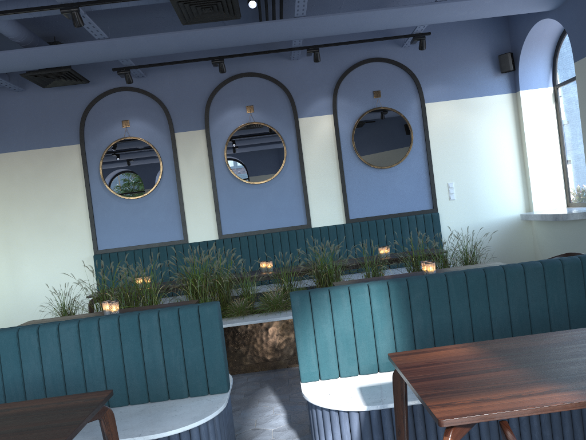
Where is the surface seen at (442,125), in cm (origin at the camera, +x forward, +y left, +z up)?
(710, -209, 133)

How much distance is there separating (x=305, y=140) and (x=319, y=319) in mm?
4560

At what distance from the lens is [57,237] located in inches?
275

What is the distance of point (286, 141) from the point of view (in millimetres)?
7046

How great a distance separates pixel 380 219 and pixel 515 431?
4756mm

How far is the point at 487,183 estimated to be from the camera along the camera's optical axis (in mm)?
7127

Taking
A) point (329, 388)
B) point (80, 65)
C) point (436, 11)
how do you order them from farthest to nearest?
point (80, 65) → point (436, 11) → point (329, 388)

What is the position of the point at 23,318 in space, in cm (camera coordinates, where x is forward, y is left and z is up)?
(698, 370, -136)

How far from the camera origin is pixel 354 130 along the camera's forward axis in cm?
704

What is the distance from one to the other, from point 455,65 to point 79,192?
5.51 m

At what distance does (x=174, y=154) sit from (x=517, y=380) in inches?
236

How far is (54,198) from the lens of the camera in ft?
22.9

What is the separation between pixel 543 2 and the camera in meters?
5.71

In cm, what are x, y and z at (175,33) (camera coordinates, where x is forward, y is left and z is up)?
(545, 126, 200)

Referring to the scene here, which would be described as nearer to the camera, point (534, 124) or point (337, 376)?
point (337, 376)

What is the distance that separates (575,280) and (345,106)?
4.71 m

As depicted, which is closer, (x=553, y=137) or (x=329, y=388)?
(x=329, y=388)

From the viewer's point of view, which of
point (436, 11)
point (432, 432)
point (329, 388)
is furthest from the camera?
point (436, 11)

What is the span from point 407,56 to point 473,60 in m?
0.94

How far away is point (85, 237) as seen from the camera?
699cm

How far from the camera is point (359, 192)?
7.08 metres

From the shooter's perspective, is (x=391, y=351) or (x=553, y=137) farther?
(x=553, y=137)

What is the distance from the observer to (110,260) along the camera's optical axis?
6925mm
